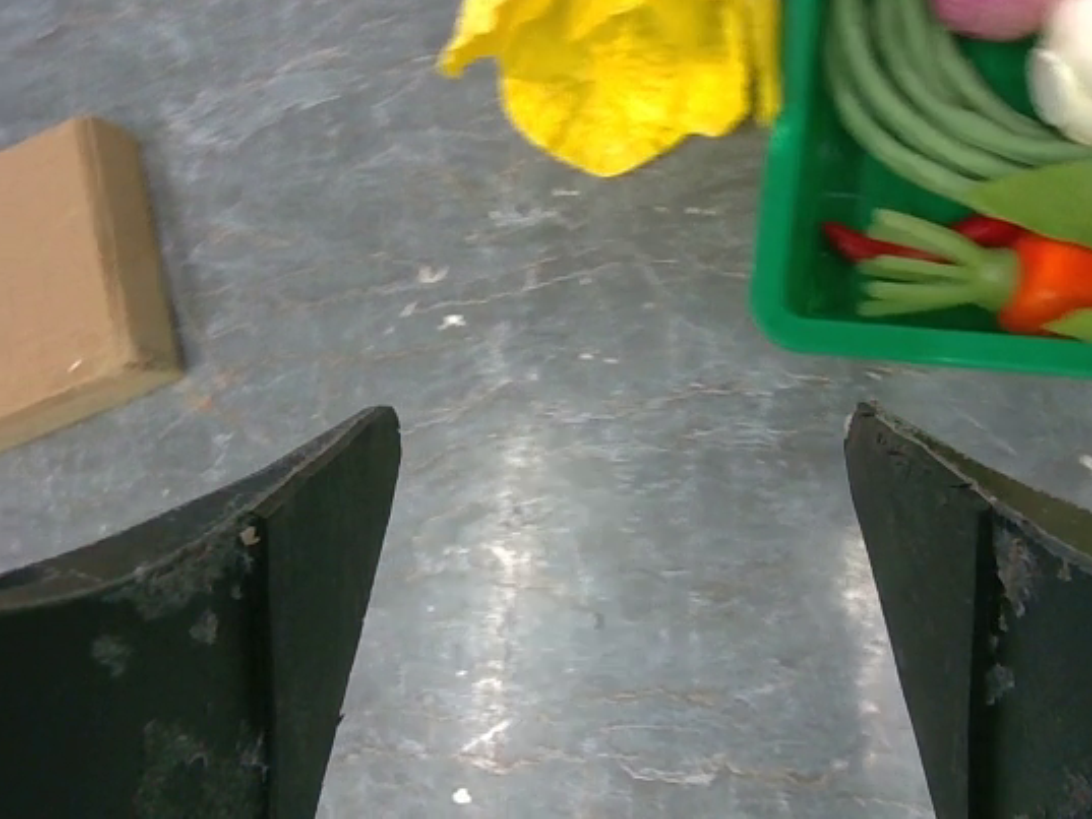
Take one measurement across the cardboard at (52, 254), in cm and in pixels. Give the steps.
True size ≈ 13.7 cm
Edge pixels: (30, 138), (84, 417)
Apparent size = √((84 - 30)² + (417 - 138)²) = 284 px
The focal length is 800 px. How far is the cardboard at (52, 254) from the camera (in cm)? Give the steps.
Depth = focal length · true size / apparent size = 800 · 13.7 / 284 = 38.6 cm
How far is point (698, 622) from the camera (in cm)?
32.2
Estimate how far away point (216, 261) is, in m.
0.389
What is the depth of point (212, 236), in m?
0.391
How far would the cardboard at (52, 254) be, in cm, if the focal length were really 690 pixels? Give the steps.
Depth = focal length · true size / apparent size = 690 · 13.7 / 284 = 33.3 cm
